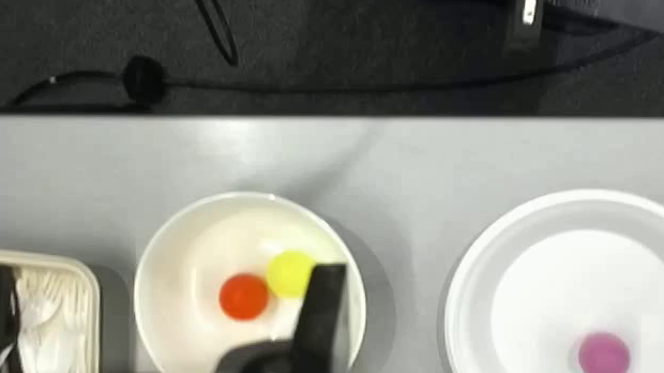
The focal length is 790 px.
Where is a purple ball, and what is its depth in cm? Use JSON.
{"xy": [605, 356], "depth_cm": 59.8}
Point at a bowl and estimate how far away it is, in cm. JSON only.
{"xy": [177, 239], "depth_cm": 61.6}
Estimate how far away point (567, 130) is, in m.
0.615
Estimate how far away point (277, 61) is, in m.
1.478
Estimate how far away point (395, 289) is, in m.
0.654
